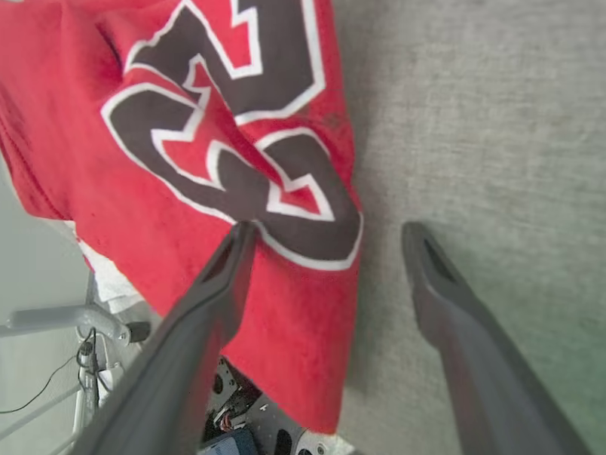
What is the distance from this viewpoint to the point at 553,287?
0.274ft

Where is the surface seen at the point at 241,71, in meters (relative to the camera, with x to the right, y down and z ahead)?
(-0.016, -0.042, 0.098)

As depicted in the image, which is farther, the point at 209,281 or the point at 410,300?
the point at 410,300

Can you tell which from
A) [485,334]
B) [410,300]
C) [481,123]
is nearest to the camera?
[485,334]

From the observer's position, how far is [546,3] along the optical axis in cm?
7.6

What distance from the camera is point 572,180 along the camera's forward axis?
3.06 inches

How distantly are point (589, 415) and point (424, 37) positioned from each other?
0.103 metres

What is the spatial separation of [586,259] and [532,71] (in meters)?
0.045

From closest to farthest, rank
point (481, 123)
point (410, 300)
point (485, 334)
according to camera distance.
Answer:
point (485, 334)
point (481, 123)
point (410, 300)

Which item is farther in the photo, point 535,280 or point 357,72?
point 357,72

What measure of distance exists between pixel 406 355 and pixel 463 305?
46mm

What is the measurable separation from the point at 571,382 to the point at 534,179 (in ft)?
0.161

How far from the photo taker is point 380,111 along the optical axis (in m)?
0.107

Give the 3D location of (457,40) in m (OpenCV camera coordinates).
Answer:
(0.040, -0.048, 0.090)

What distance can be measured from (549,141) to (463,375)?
0.183 ft

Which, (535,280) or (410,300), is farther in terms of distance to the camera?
(410,300)

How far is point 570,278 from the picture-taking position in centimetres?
8.1

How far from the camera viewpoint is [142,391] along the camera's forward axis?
0.209ft

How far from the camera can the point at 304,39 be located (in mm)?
90

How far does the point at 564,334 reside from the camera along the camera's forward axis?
0.083m

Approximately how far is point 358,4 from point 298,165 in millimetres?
55

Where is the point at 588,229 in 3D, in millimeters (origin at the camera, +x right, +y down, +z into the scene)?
(63, 1, 77)

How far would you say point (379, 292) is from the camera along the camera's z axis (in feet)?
0.381
